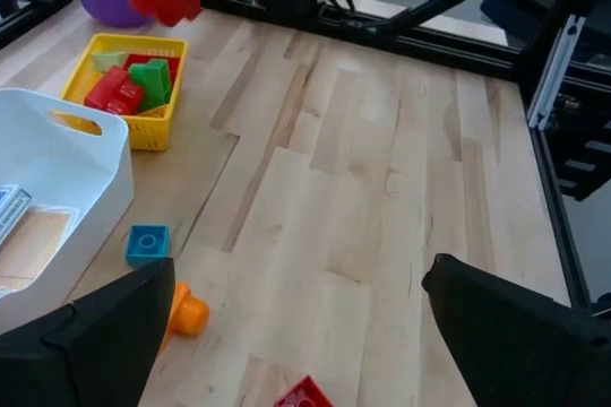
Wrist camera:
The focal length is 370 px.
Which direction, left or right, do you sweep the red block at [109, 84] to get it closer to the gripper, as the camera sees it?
Right

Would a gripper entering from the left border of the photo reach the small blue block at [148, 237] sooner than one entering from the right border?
Yes

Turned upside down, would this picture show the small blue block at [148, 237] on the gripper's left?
No

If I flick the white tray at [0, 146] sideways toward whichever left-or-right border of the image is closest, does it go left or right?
Left

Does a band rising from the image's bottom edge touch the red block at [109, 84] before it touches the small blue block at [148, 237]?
No

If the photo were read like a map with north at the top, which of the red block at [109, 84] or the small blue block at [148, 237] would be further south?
The small blue block

